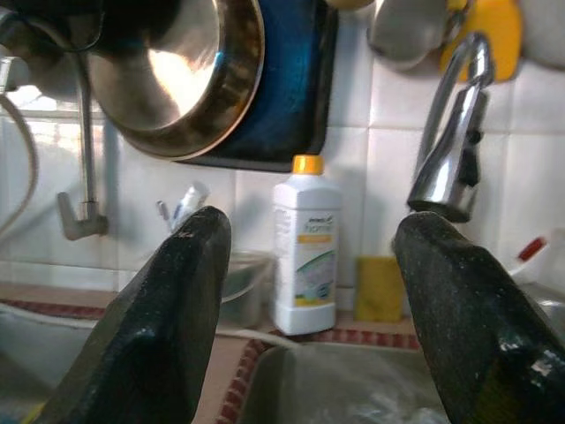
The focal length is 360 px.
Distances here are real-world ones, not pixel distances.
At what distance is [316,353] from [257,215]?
0.707 feet

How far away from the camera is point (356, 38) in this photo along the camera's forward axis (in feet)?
1.647

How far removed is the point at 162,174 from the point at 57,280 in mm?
256

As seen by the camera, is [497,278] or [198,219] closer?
[497,278]

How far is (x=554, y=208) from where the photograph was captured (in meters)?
0.494

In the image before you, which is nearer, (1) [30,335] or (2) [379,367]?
(2) [379,367]

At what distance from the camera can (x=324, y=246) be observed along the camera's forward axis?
1.481 feet

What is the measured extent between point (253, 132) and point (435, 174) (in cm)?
25.7

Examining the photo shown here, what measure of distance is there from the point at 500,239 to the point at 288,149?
1.078 ft

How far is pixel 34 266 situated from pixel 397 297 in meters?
0.581

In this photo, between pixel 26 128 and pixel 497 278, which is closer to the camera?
pixel 497 278

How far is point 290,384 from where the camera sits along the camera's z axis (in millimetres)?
405

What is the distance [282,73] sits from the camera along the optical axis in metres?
0.465

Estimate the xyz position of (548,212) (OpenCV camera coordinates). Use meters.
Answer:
(0.370, 0.009, 0.495)

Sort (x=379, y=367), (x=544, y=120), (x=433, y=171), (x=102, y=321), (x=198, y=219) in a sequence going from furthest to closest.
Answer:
(x=544, y=120), (x=379, y=367), (x=433, y=171), (x=198, y=219), (x=102, y=321)

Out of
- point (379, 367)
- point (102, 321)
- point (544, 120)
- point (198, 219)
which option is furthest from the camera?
point (544, 120)

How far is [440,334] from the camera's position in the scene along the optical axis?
0.075 meters

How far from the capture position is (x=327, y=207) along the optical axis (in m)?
0.447

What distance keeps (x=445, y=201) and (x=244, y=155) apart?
290 mm

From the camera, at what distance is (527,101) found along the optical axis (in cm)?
48.5

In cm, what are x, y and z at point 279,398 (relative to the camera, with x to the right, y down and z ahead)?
(-0.4, 21.7, 39.9)

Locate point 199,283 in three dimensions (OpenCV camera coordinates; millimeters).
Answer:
(-17, 15, 70)

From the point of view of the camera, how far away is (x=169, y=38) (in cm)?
44.2
